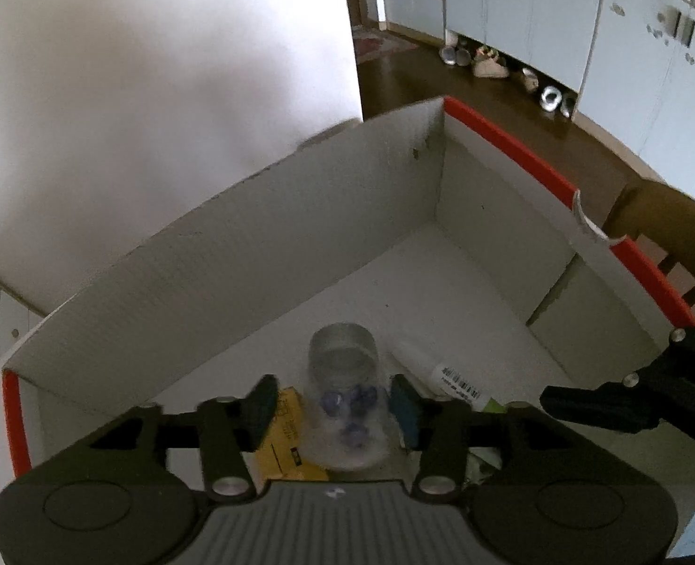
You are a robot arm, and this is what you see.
- Please compute the straight-line distance between the point at 250,440 and the point at 537,197. (Unit: centimeters)
- 15.2 cm
- Out of the point at 537,197 and the point at 189,362, which is closer in?
- the point at 537,197
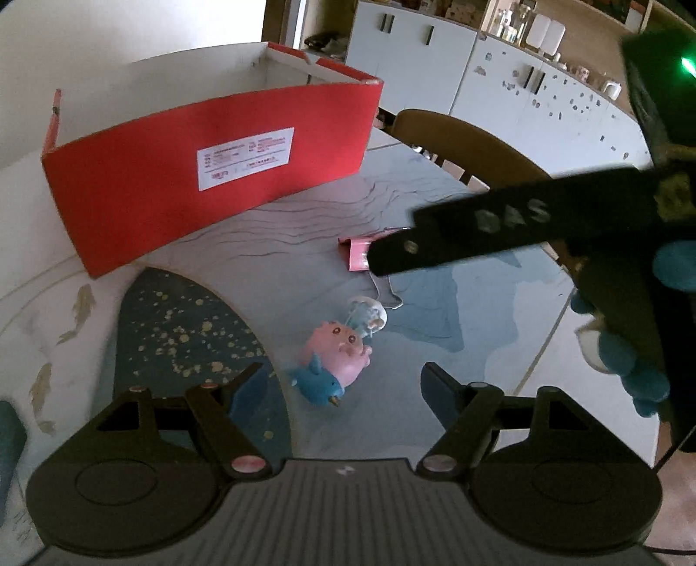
- Please compute the straight-line distance between the point at 450,254 and the point at 388,183. (Unit: centimeters)
- 24.4 cm
- Out of the point at 271,135 and the point at 450,254, which is closer in?
- the point at 450,254
